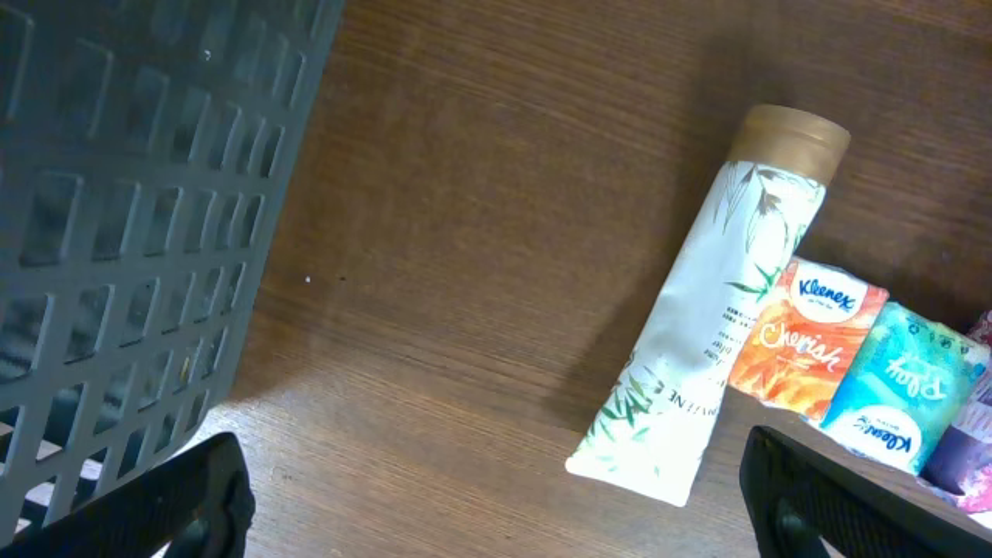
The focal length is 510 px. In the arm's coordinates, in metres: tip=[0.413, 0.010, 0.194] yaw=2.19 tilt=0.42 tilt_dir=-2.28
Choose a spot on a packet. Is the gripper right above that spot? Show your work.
Packet: at (822, 310)
Going straight down, the gripper lands at: (533, 321)
Error right in the image ≈ 0.147 m
Error up in the image ≈ 0.012 m
Image right, in the arm's axes = (cos(yaw), sin(yaw)) = (cos(2.19), sin(2.19)) = (-0.580, 0.814)
Image up, in the arm's axes = (-sin(yaw), cos(yaw)) = (-0.814, -0.580)
Move = error right × image right + error up × image up = 0.147 × (-0.580, 0.814) + 0.012 × (-0.814, -0.580) = (-0.095, 0.113) m
Goal = tip + move = (0.413, 0.010) + (-0.095, 0.113) = (0.318, 0.123) m
Distance to move = √((-0.095)² + 0.113²) = 0.148 m
Lined up (within 0.02 m)? 0.148 ≥ 0.02, so no
